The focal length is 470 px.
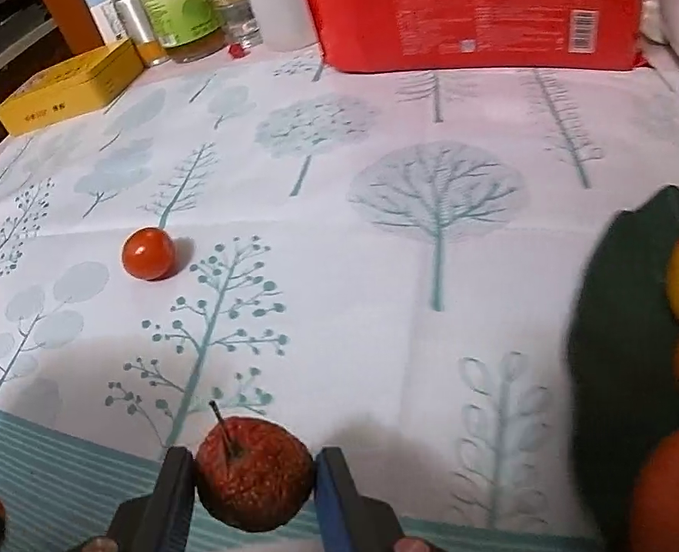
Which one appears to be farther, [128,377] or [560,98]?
[560,98]

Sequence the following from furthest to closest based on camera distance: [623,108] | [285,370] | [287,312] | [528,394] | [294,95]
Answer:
[294,95], [623,108], [287,312], [285,370], [528,394]

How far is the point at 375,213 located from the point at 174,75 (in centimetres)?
34.7

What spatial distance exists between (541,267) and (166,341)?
0.597 ft

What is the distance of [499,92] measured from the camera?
32.1cm

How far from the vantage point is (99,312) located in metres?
0.236

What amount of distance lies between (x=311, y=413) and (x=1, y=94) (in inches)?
60.55

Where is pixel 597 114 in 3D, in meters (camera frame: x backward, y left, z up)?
(-0.290, -0.190, 0.119)

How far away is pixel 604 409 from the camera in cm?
13.6

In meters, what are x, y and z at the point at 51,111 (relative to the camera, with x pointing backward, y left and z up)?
(-0.461, 0.329, 0.210)

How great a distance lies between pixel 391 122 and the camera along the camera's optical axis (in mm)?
310

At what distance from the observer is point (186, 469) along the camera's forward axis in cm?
9.9

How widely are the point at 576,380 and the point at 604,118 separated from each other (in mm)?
236

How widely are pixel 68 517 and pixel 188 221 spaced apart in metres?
0.181

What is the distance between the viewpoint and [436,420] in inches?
6.60

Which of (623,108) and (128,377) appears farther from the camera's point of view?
(623,108)

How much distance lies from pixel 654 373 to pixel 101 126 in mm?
485

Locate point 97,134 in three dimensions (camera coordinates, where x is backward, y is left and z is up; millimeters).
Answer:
(-405, 230, 148)

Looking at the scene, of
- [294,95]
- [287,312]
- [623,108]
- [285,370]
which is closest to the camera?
[285,370]

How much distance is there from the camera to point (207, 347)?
0.677ft

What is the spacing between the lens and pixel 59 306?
0.245m

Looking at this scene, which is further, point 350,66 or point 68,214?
point 350,66

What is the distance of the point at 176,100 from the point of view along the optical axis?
411mm
